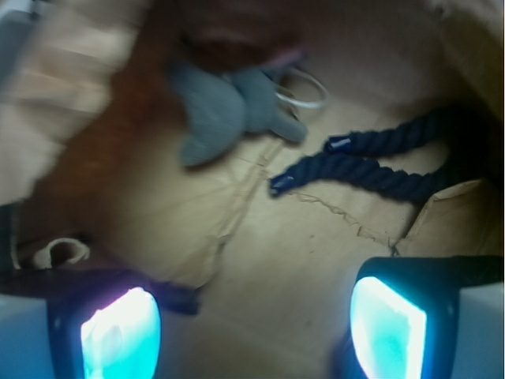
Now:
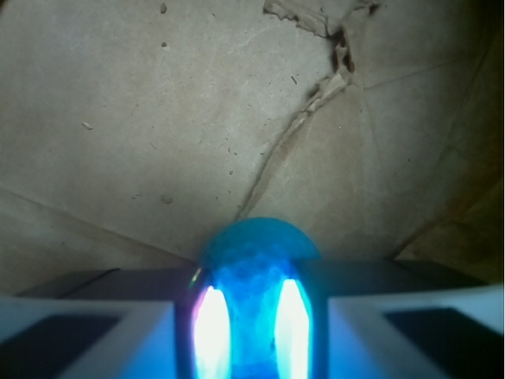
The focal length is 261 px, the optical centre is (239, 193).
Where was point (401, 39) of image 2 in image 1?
[428, 246]
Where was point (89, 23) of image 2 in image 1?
[279, 242]
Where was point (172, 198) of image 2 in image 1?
[313, 323]
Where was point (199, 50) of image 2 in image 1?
[328, 254]
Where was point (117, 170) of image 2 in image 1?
[289, 308]
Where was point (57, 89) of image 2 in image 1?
[264, 271]
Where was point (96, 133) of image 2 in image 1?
[280, 291]
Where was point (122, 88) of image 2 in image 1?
[293, 271]
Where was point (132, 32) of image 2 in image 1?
[298, 247]
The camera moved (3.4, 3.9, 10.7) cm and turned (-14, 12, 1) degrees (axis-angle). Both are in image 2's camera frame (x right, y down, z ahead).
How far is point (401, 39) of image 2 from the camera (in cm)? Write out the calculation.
Same point in image 1: (428, 246)
Lens distortion: too large to triangulate
Depth ≈ 7.8 cm
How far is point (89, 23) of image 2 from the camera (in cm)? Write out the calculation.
Same point in image 1: (279, 242)
Lens distortion: too large to triangulate
Depth ≈ 7.1 cm
